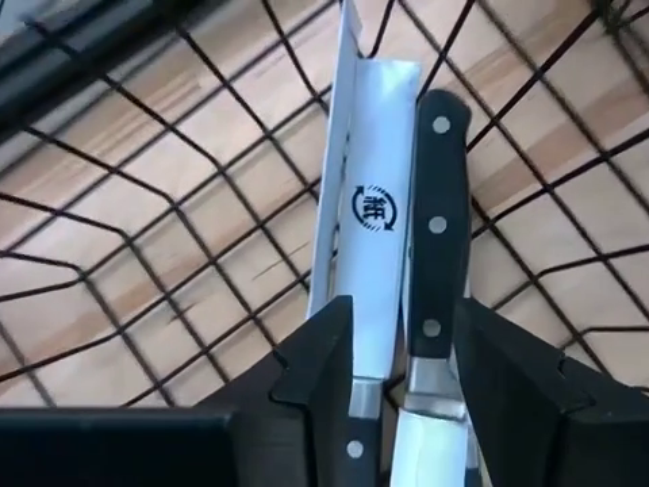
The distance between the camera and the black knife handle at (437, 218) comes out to 15 cm.
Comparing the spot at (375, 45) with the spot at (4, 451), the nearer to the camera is the spot at (4, 451).
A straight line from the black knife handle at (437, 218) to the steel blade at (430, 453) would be 8 cm long.
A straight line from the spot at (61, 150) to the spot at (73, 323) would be 7 cm long.
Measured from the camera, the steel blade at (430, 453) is 15 cm away.
